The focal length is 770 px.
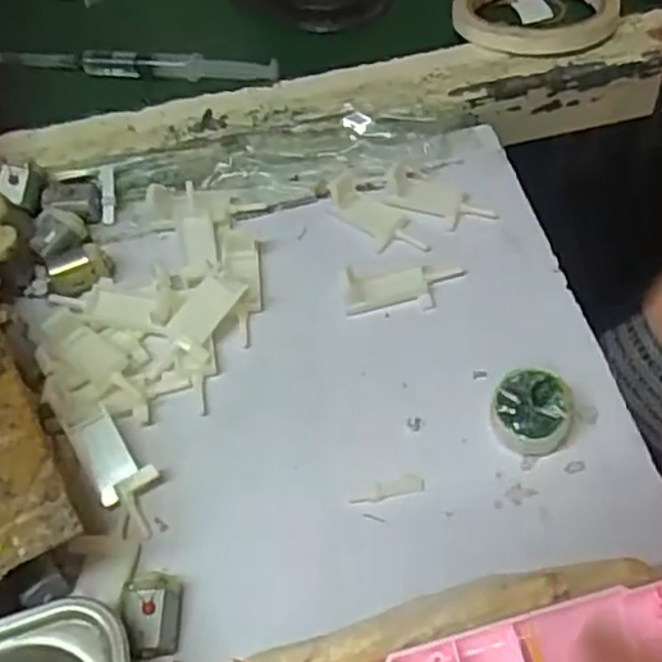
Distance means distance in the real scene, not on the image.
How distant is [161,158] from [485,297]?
18.7 cm

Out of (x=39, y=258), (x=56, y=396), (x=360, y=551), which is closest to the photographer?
(x=360, y=551)

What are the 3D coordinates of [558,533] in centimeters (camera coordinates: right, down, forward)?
(9.0, 8.0, 30.0)

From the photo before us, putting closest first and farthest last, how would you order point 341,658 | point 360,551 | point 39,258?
point 341,658
point 360,551
point 39,258

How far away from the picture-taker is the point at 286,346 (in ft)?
1.179

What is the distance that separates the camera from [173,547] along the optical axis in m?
0.314

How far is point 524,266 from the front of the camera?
0.367 metres

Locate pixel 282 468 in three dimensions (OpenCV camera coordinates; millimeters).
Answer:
(-20, 57, 327)

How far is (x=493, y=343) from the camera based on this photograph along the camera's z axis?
13.67 inches

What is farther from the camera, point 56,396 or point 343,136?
point 343,136

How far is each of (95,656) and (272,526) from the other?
0.254 ft

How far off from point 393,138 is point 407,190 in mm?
34

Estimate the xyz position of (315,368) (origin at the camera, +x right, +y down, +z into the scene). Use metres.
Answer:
(-0.007, 0.017, 0.351)

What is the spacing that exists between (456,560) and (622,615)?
7.4cm

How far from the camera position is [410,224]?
384 millimetres

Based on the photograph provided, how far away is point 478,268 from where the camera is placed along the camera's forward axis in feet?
1.212

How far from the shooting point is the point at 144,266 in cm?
39.2

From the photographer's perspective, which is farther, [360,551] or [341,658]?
[360,551]

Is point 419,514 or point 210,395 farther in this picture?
point 210,395

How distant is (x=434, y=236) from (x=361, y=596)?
0.574 feet

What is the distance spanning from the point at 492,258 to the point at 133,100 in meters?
0.247

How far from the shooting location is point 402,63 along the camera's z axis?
0.434 meters

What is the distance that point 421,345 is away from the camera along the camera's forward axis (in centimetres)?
35.1
